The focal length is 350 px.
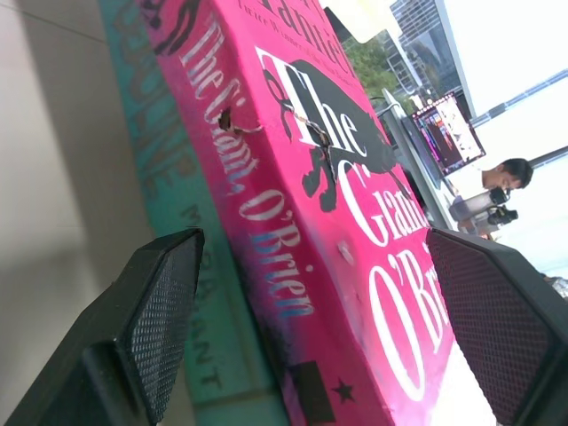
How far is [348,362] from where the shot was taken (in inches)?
3.46

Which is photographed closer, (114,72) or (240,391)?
(240,391)

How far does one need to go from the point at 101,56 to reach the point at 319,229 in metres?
0.130

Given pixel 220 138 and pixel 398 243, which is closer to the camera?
pixel 220 138

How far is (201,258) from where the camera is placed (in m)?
0.115

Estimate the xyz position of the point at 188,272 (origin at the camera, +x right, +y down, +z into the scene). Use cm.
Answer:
(-2.5, 1.5, 9.3)

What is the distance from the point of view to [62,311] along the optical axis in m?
0.097

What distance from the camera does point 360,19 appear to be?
37.9 centimetres

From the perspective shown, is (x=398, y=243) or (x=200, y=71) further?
(x=398, y=243)

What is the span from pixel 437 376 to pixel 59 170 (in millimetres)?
147

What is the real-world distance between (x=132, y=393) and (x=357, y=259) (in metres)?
0.071

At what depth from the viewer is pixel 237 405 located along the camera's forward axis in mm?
104

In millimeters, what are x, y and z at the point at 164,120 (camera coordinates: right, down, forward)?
(-43, -34, 127)

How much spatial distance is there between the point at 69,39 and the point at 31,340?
0.122 m

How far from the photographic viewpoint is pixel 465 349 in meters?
0.084

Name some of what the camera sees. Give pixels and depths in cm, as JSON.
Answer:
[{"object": "book", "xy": [293, 177], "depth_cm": 10.0}]

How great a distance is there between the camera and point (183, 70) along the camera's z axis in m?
0.120

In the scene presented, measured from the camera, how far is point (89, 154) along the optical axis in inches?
4.98
